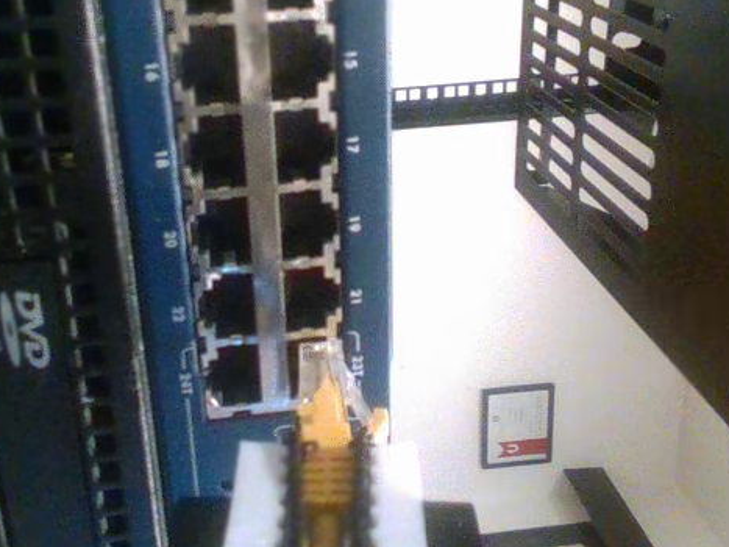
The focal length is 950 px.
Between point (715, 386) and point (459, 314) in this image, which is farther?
point (459, 314)

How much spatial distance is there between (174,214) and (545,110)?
1.394 feet

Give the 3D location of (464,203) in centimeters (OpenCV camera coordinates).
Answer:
(31.2, -21.7, 297.4)

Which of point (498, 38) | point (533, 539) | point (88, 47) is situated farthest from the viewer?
point (533, 539)

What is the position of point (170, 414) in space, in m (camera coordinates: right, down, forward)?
(-0.035, 0.026, 0.171)

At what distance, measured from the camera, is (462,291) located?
3.153m

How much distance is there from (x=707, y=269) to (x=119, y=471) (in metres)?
0.270

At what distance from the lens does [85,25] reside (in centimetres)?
13.2

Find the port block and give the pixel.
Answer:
[252,152]

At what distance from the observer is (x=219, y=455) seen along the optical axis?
0.584 ft

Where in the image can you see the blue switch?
(149, 246)

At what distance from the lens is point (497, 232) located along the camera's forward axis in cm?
304.0

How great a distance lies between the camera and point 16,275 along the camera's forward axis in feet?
0.475

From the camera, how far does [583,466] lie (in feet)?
12.013

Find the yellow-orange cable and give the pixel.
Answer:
(327, 433)

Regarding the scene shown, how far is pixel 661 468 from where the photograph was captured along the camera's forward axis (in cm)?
371.1

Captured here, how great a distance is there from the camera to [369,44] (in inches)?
5.88

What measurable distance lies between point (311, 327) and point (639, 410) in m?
3.573

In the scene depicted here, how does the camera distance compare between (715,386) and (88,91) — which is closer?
(88,91)

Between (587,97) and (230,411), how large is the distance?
35.1 cm
